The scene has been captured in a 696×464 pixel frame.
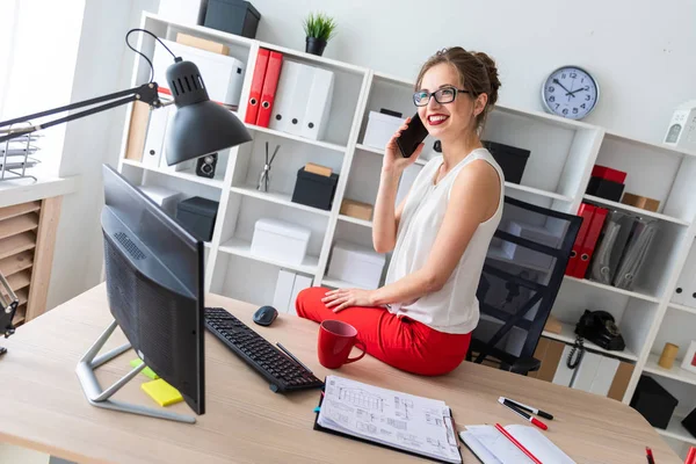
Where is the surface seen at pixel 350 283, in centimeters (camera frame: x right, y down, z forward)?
(2, 27, 279)

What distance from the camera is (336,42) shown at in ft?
9.24

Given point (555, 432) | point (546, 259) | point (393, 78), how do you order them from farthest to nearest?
point (393, 78)
point (546, 259)
point (555, 432)

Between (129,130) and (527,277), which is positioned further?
(129,130)

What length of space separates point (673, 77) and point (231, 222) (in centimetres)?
250

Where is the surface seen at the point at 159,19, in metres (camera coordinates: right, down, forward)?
(-0.92, -1.04, 2.56)

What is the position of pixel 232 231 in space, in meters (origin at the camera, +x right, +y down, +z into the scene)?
(-0.66, 0.00, 3.02)

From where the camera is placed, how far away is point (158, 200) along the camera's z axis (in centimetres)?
274

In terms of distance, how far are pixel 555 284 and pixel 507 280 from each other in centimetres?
17

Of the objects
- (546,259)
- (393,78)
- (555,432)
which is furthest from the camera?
(393,78)

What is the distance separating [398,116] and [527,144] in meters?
0.75

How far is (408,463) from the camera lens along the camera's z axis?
0.97m

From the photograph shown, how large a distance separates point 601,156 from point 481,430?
2.22 m

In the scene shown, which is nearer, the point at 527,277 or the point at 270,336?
the point at 270,336

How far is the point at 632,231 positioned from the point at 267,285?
78.9 inches

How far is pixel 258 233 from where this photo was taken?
277 centimetres

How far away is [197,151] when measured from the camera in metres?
0.96

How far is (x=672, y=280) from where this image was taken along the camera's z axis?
2.61 metres

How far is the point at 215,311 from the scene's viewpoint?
1.39 m

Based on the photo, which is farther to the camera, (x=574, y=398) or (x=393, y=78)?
(x=393, y=78)

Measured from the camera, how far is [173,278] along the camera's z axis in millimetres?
800

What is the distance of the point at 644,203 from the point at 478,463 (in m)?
2.18

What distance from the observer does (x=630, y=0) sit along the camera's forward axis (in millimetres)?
2732
